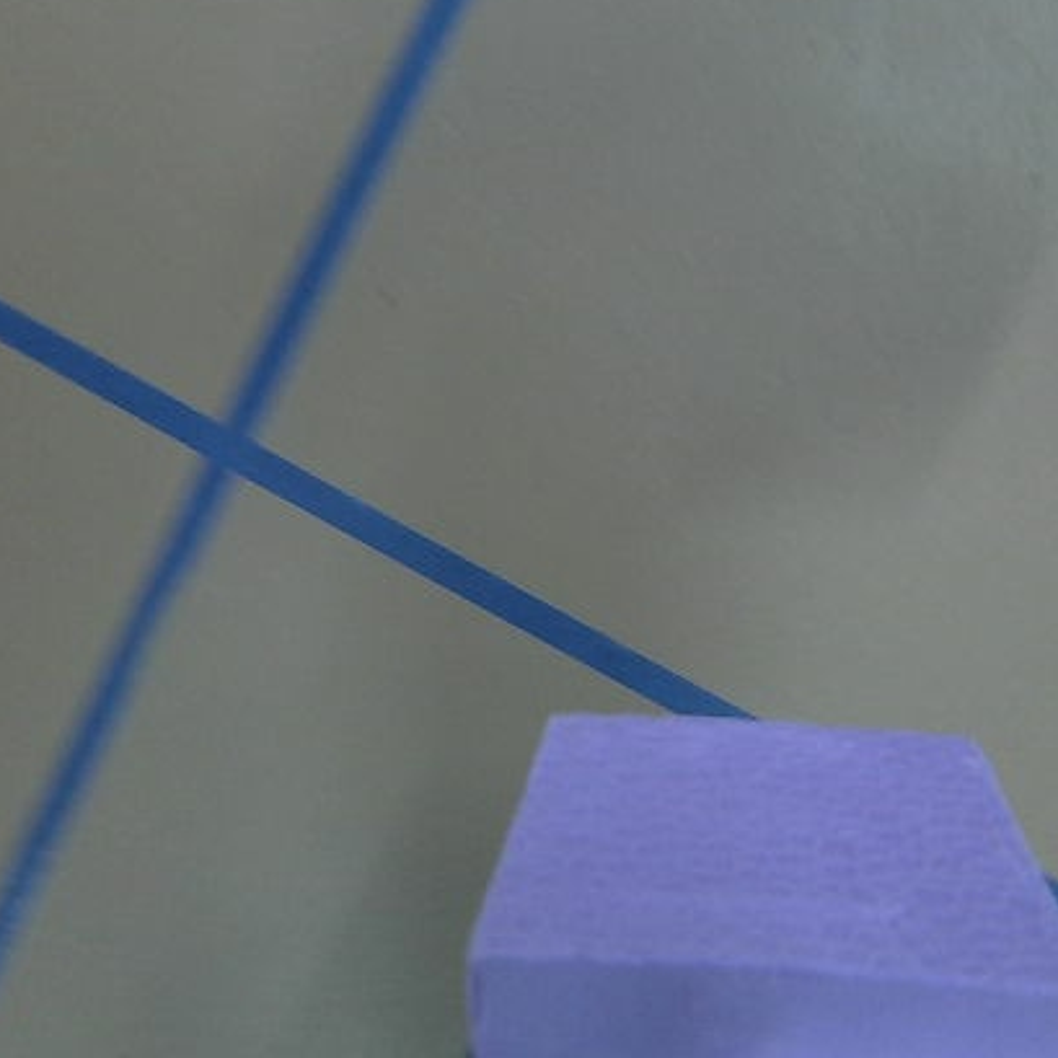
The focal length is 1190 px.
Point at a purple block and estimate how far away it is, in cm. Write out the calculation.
Position in the image: (642, 948)
Edge pixels: (492, 885), (1046, 885)
Size in the image = 1046 - 492 = 554 px
Actual size: about 5.9 cm
Distance from the camera = focal length * actual size / size in the image = 1190 * 5.9 / 554 = 12.7 cm
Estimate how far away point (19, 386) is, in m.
0.312
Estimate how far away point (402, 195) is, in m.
0.303
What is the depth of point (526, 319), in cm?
30.4
